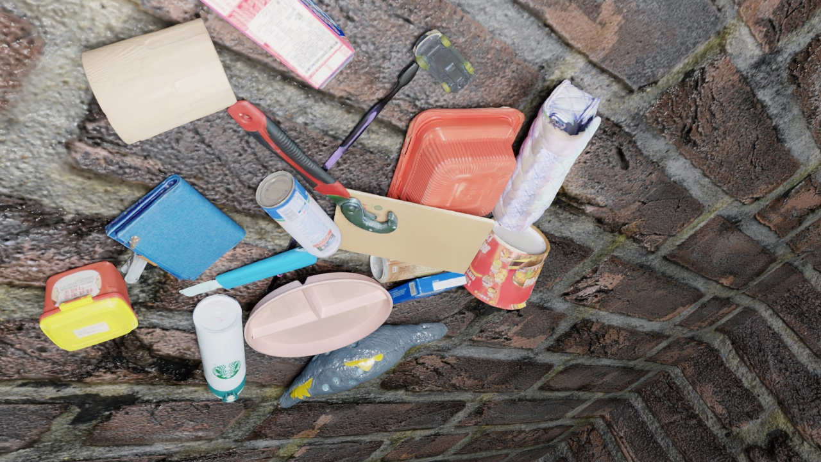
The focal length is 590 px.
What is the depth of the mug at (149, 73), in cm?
54.4
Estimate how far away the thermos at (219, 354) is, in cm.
91.0
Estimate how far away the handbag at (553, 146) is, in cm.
81.0
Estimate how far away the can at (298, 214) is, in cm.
75.3
